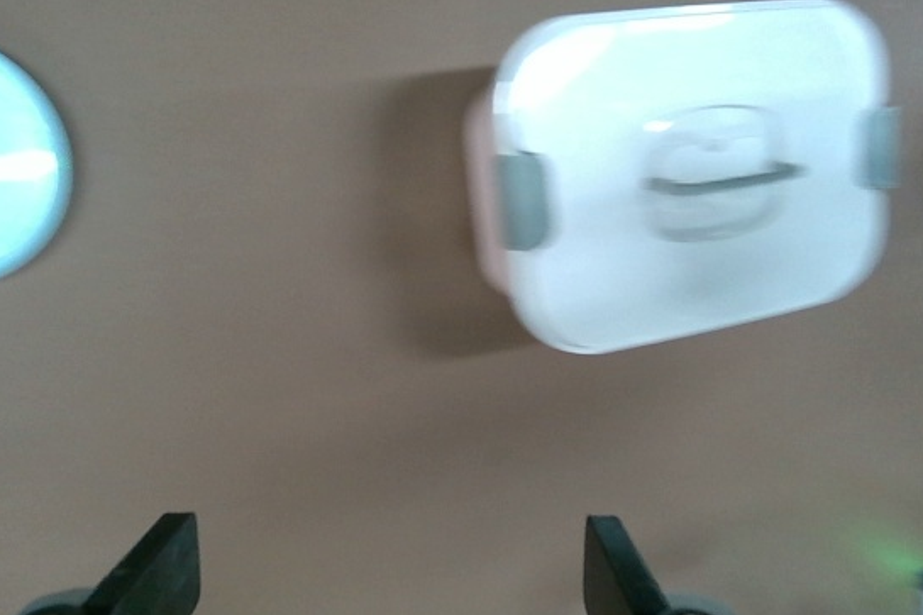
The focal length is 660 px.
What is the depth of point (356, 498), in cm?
61.2
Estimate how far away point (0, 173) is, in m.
0.486
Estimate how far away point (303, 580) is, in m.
0.609
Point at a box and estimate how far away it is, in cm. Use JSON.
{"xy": [598, 278], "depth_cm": 47.5}
